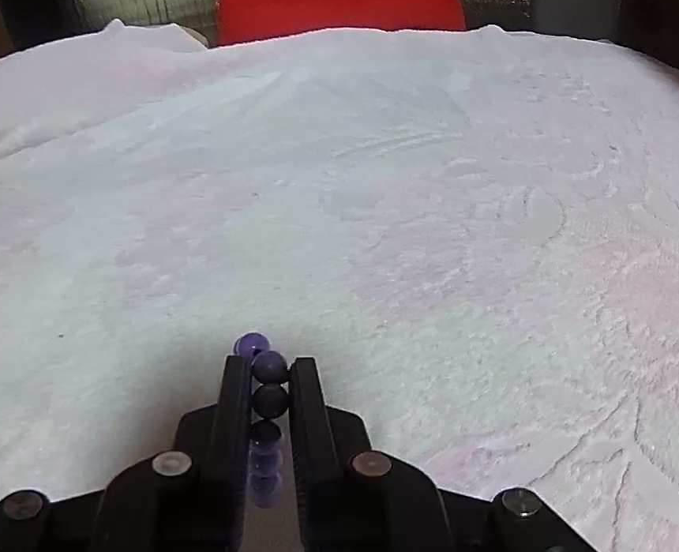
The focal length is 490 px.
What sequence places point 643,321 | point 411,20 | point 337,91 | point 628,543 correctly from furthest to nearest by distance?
1. point 411,20
2. point 337,91
3. point 643,321
4. point 628,543

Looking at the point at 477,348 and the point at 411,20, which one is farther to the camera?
the point at 411,20

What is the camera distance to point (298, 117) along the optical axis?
0.424 meters

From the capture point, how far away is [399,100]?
1.409 feet

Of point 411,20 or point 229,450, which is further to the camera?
point 411,20

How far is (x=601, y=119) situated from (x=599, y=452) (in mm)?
318

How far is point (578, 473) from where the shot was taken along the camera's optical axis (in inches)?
6.84

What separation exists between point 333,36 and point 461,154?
0.326m

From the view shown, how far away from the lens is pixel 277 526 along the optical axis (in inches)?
6.76

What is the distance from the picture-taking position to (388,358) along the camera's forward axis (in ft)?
0.743

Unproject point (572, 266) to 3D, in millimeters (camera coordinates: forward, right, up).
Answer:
(258, 136, 3)

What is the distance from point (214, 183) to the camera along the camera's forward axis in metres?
0.354

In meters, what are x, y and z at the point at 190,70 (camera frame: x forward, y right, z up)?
(0.544, -0.180, 0.255)

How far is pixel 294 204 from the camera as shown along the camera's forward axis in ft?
1.056

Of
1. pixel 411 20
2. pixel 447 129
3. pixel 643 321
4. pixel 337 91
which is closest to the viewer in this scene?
pixel 643 321

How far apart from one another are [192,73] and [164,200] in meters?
0.278

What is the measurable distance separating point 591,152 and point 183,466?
371 mm

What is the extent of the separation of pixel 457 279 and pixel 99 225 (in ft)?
0.854

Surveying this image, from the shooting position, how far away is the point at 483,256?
0.883 feet

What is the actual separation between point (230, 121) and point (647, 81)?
465 millimetres

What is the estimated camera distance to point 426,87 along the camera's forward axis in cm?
44.6

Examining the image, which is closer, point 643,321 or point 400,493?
point 400,493

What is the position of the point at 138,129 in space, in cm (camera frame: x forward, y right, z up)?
(46.2, -20.9, 15.4)
